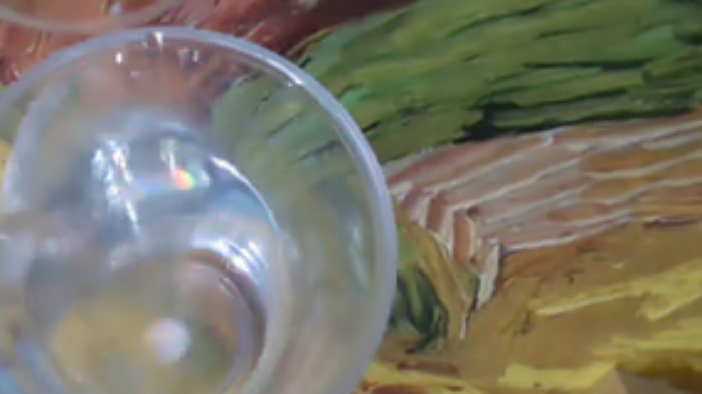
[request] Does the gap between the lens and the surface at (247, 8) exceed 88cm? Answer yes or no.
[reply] no
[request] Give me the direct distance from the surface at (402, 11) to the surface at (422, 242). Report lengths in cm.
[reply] 11cm
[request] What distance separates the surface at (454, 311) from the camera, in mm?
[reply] 470mm
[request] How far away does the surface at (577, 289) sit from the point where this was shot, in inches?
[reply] 19in
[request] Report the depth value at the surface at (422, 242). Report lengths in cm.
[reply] 44cm
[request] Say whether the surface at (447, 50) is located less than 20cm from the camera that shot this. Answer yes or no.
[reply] no
